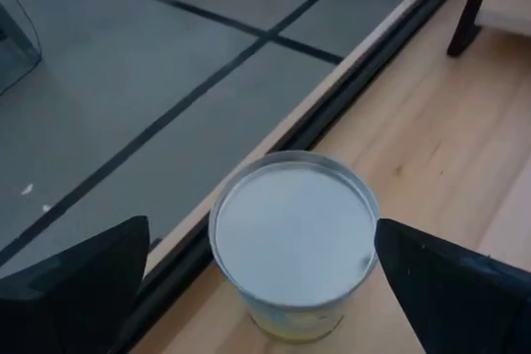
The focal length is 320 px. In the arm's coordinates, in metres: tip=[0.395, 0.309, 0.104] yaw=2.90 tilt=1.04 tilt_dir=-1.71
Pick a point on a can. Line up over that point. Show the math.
Can: pixel (294, 216)
Going straight down, the gripper lands at: (273, 248)
Gap right in the picture ≈ 0.008 m
Gap up in the picture ≈ 0.012 m
Picture right, in the arm's axes = (cos(yaw), sin(yaw)) = (cos(2.90), sin(2.90)) = (-0.971, 0.239)
Picture up, in the arm's axes = (-sin(yaw), cos(yaw)) = (-0.239, -0.971)
Move = gap right × picture right + gap up × picture up = 0.008 × (-0.971, 0.239) + 0.012 × (-0.239, -0.971) = (-0.011, -0.010) m
Goal = tip + move = (0.395, 0.309) + (-0.011, -0.010) = (0.384, 0.299) m
Length of the move = √((-0.011)² + (-0.010)²) = 0.015 m
Lined up to begin with (within 0.02 m)? 0.015 < 0.02, so yes
